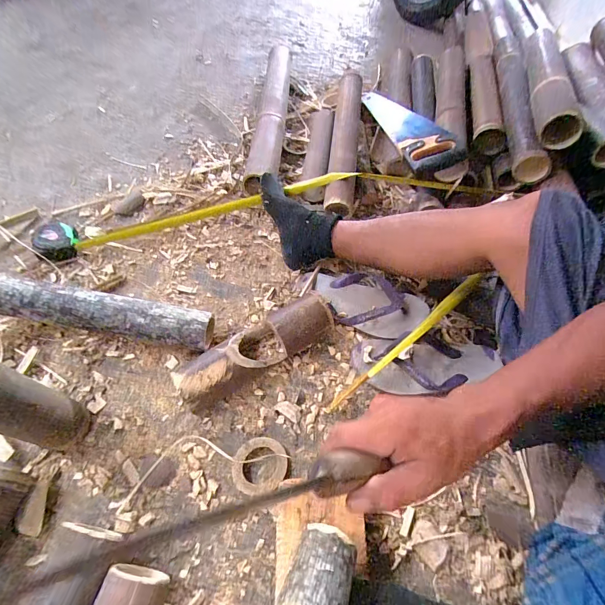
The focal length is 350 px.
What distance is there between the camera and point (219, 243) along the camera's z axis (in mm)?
757

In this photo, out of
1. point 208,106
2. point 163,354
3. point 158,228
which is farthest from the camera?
point 208,106

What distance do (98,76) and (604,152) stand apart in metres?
1.204

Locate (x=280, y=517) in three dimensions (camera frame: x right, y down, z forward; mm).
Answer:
(-29, 285, 463)

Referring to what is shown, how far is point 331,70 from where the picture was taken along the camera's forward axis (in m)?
1.179

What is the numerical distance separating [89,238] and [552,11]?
1.712m

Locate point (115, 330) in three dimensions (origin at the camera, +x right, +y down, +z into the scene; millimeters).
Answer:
(-307, 46, 574)

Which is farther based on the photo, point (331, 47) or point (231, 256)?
point (331, 47)

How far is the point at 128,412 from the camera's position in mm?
561

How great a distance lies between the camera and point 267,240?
2.520ft

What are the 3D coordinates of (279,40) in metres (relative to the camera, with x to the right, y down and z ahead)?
(-0.083, -0.937, 1.249)

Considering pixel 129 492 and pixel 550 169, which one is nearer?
pixel 129 492

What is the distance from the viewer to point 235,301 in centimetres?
68.3

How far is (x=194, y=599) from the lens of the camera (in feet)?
1.448

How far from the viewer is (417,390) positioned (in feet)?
1.925

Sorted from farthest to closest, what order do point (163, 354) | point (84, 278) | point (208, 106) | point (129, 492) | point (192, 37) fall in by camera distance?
point (192, 37), point (208, 106), point (84, 278), point (163, 354), point (129, 492)

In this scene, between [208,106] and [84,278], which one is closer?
[84,278]

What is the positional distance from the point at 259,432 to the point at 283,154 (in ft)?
2.296

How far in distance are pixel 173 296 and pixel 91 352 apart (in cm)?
16.9

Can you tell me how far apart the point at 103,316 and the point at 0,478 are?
0.801ft

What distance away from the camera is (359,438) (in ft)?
0.895

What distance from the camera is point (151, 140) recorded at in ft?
2.984

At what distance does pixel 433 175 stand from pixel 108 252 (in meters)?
0.709
